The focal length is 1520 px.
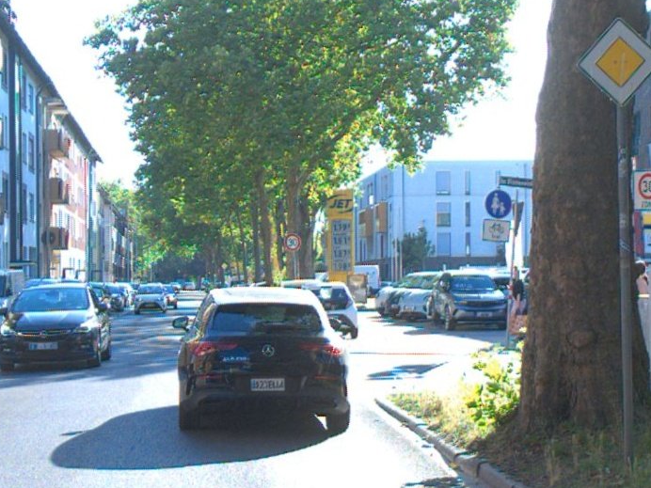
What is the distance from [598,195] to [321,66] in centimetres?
3979

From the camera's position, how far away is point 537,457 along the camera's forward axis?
11.8 m

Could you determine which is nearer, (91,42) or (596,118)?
(596,118)

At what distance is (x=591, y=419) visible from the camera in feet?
38.7

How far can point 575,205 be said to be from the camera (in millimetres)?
12122

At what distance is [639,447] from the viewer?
1115 cm

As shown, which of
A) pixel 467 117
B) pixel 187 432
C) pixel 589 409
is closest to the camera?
pixel 589 409

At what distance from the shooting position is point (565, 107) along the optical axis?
1232cm

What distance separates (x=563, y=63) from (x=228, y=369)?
4387mm

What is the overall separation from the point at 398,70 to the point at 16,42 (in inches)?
1120

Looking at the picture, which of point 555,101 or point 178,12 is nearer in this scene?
point 555,101

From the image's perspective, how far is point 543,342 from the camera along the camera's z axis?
12.3 meters

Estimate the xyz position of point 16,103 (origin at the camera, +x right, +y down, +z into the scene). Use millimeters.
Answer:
(-15201, -6579, 74238)

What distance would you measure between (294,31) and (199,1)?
327 centimetres

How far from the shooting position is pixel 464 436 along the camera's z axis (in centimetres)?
1423

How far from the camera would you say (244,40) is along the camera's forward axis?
50941mm

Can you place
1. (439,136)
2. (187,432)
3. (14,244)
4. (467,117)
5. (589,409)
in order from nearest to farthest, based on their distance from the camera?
1. (589,409)
2. (187,432)
3. (439,136)
4. (467,117)
5. (14,244)

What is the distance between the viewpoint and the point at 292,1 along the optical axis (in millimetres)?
49931

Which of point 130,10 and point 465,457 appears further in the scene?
point 130,10

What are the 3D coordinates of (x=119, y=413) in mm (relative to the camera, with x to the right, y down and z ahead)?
(-2413, 1887, 17698)

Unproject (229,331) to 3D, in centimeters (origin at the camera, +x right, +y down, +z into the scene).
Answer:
(-93, 81, 1472)

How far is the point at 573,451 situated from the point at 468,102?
40.9 metres

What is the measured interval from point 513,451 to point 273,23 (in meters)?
44.3
